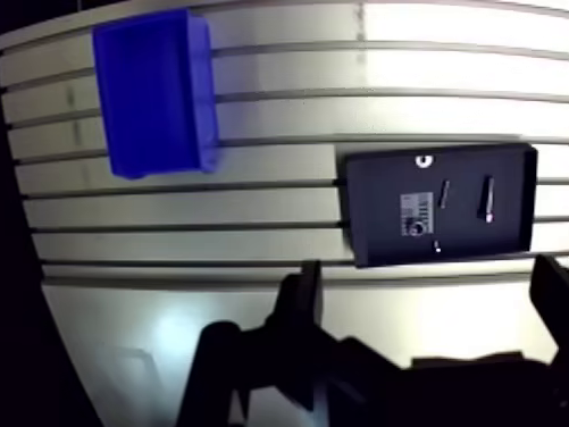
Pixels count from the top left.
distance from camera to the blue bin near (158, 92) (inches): 16.9
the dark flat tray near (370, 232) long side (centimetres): 22.3
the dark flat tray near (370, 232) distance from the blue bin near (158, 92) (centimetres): 28.7
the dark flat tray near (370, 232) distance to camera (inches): 19.5
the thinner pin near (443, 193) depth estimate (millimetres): 478
